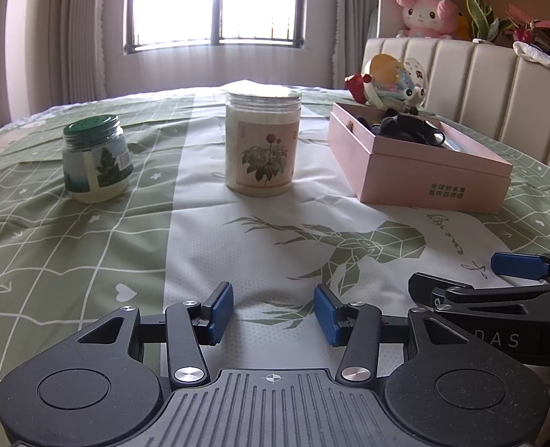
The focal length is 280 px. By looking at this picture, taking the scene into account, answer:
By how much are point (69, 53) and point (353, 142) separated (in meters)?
2.24

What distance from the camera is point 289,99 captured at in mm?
237

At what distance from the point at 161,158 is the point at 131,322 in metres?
0.32

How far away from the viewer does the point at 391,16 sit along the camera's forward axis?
1.15 metres

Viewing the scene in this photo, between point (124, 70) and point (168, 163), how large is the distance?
1.99 meters

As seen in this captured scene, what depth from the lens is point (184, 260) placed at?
0.604 feet

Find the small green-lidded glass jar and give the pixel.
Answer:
[95, 159]

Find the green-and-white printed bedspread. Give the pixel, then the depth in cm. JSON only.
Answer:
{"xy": [82, 239], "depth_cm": 19.3}

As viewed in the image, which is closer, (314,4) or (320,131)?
(320,131)

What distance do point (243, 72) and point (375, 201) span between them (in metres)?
2.05

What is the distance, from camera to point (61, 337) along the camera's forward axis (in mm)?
114

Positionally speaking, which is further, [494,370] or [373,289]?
[373,289]

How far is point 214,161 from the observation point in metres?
0.34

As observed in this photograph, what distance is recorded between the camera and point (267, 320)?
5.83 inches

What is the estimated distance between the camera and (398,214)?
0.25 metres

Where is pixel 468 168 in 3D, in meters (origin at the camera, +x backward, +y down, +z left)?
(-0.245, -0.058, -0.204)

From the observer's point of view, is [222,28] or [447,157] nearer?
[447,157]

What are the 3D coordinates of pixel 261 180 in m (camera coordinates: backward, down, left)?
(-0.271, -0.041, 0.013)

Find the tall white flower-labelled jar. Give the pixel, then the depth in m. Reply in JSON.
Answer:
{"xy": [262, 144], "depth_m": 0.250}

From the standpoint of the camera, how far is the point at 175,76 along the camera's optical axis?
6.007ft
